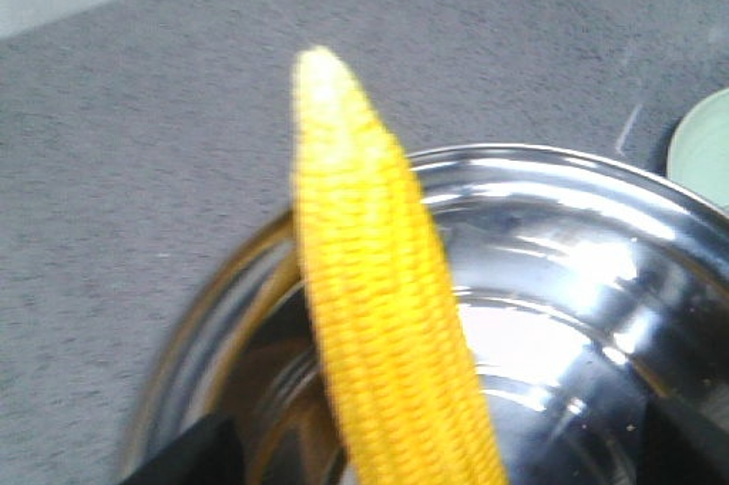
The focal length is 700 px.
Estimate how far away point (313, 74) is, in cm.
19.1
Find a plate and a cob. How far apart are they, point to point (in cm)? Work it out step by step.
Plate: pixel (716, 157), depth: about 43.8 cm
Cob: pixel (409, 408), depth: about 21.2 cm
Difference in the image plane: about 21.6 cm
Depth difference = 43.8 - 21.2 = 22.6 cm
Straight-line distance = sqrt(difference in the image plane^2 + depth difference^2) = sqrt(21.6^2 + 22.6^2) = 31.3 cm
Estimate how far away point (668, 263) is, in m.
0.265
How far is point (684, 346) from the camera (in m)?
0.275
